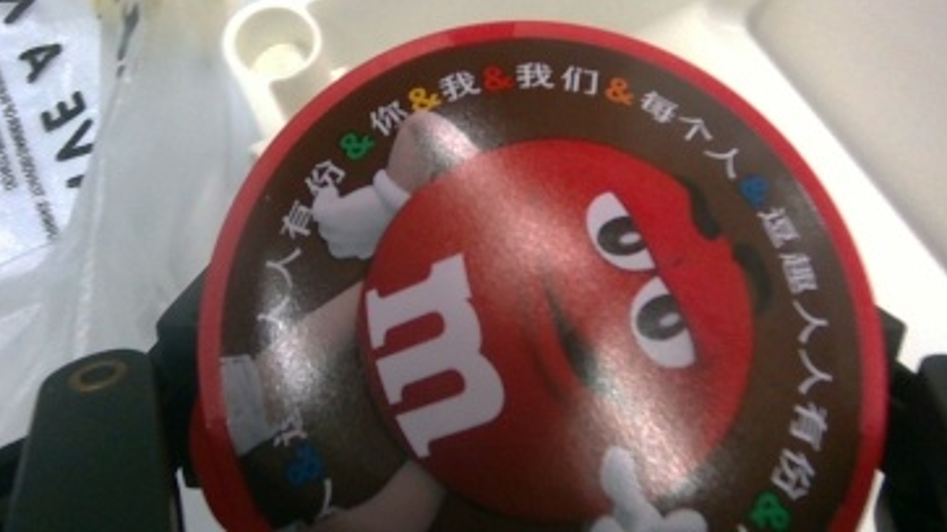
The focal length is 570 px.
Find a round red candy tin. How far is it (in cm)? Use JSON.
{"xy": [541, 329], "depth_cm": 4.6}
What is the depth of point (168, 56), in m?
0.144
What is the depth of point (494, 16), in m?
0.150
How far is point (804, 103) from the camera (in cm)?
20.4
